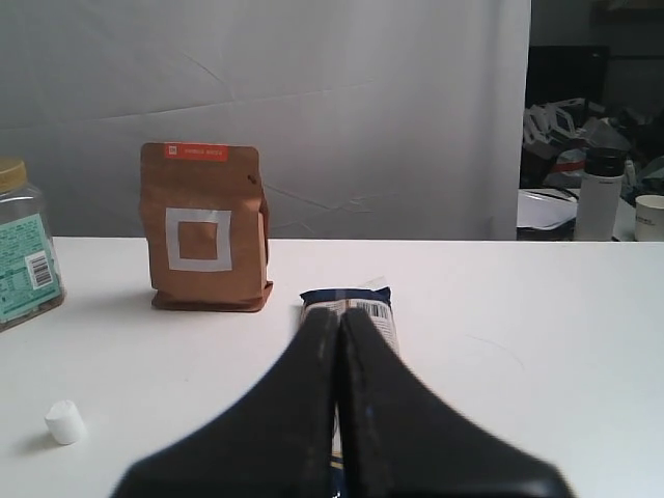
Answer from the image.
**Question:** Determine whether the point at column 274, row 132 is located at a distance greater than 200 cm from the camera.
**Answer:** No.

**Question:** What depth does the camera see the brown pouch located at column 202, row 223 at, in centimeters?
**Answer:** 54.5 cm.

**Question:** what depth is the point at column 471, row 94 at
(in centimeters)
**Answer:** 91.9 cm.

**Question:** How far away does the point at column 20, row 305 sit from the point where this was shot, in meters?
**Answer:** 0.548 m.

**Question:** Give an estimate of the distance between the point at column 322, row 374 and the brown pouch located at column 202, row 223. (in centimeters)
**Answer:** 47.9 cm.

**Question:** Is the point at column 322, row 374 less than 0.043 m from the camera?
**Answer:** No.

